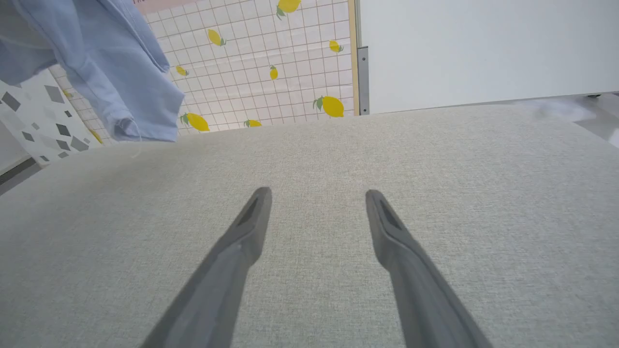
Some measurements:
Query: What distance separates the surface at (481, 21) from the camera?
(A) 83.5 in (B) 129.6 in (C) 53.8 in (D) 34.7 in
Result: (D)
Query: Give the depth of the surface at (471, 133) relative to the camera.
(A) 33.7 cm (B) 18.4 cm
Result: (A)
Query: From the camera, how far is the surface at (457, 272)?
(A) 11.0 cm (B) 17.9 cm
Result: (B)
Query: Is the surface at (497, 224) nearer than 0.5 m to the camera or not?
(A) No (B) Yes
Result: (B)
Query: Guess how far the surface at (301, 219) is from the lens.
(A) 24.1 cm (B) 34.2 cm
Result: (A)
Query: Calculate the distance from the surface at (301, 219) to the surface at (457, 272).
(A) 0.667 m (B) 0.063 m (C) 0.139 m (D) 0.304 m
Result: (C)
